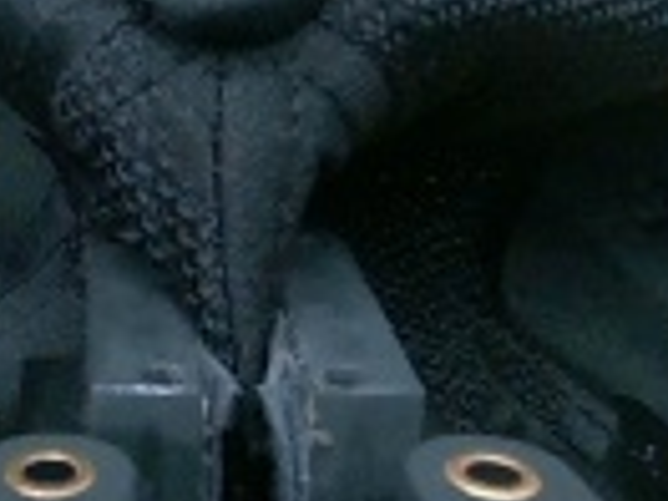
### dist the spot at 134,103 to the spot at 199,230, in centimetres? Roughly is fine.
Around 1 cm.

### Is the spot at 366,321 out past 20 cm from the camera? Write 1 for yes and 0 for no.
0

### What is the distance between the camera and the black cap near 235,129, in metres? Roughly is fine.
Looks like 0.09 m.

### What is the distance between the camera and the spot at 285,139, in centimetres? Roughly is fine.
9 cm from the camera.

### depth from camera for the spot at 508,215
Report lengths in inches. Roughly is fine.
I'd estimate 4 in.

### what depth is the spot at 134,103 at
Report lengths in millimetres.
It's roughly 87 mm from the lens.

